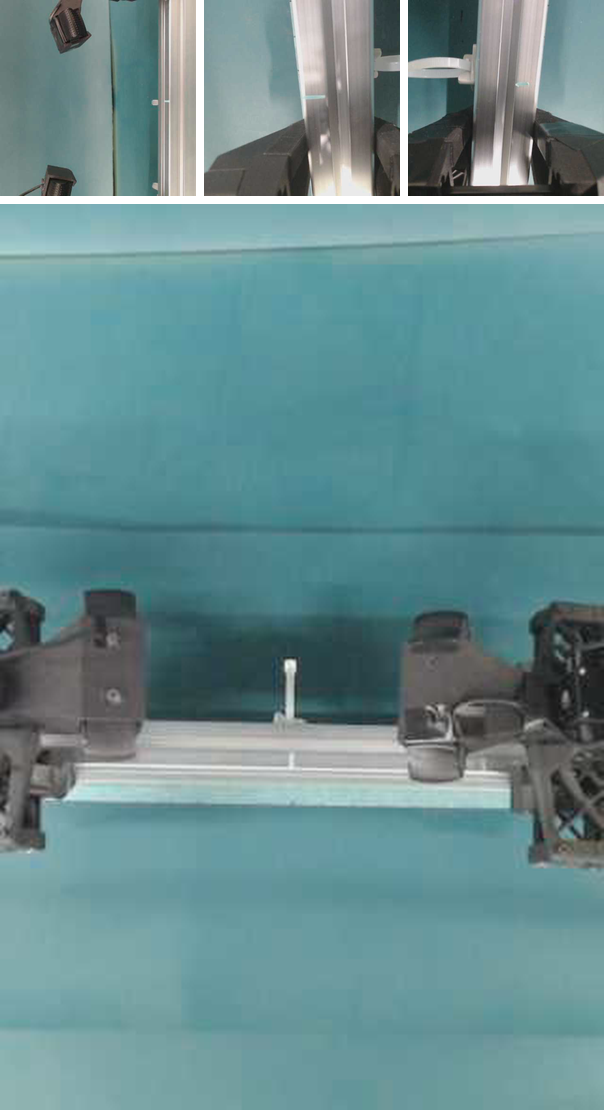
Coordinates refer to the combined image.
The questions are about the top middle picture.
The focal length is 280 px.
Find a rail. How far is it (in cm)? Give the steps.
Location: (337, 52)
Edges: (301, 101), (372, 99)
Span in pixels = √((372 - 301)² + (101 - 99)²) = 71 px
Actual span ≈ 3.0 cm
Depth = focal length × actual span / span in pixels = 280 × 3.0 / 71 = 11.8 cm
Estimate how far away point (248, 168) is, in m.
0.082
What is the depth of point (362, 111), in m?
0.118
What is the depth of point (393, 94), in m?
0.181
